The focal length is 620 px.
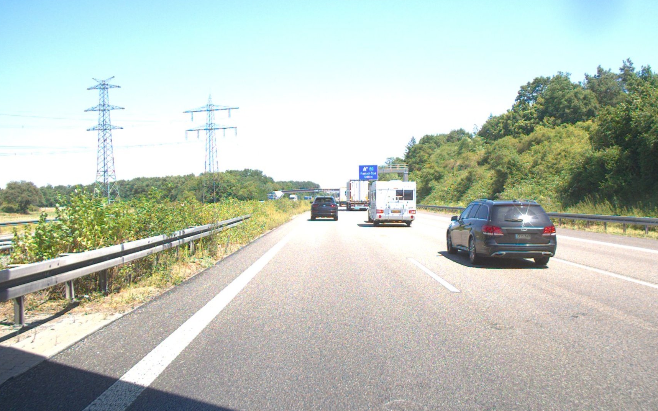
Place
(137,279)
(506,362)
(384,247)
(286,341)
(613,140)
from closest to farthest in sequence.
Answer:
(506,362) → (286,341) → (137,279) → (384,247) → (613,140)

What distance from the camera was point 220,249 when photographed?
15.9 metres

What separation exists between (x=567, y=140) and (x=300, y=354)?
5377 centimetres

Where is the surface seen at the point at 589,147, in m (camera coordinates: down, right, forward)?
(-3.89, 18.33, 43.01)

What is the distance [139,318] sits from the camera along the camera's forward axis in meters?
7.94

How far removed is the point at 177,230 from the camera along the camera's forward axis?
12.9m

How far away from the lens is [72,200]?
9.03m

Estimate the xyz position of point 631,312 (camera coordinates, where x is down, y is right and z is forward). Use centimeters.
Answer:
(139, 411, 832)

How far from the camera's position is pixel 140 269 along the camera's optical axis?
36.4ft

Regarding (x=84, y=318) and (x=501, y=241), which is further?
(x=501, y=241)

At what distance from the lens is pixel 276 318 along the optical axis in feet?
26.7

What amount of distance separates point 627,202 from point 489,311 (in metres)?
30.6

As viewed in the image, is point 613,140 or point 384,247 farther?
point 613,140

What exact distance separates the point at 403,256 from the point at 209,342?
1041cm

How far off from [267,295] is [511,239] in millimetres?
5560

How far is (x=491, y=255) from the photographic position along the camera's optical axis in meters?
13.3

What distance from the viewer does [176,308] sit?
8.75m

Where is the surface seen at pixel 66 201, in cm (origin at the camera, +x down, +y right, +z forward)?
(-6, -402, 957)

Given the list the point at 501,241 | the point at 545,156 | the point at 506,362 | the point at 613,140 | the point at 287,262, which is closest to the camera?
the point at 506,362

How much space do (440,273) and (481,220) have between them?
250 centimetres

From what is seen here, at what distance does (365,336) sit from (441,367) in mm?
1454

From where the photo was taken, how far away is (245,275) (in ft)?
41.3

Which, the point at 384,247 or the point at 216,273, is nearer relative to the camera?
the point at 216,273
